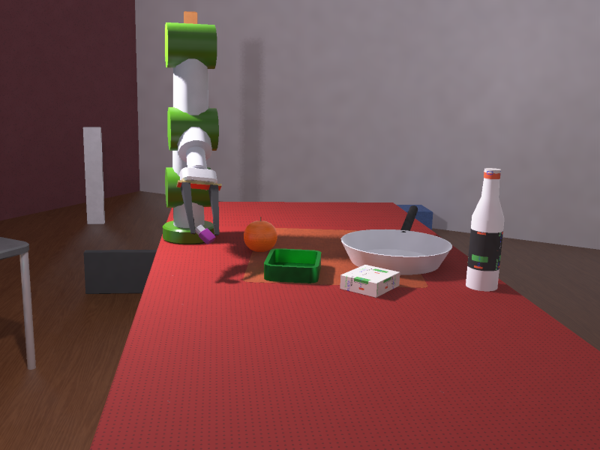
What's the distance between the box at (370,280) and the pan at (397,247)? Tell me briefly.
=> Somewhere around 0.34 metres.
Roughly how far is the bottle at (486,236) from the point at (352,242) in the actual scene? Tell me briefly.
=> 0.34 metres or so.
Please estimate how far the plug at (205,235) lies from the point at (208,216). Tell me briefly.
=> I get 0.57 metres.
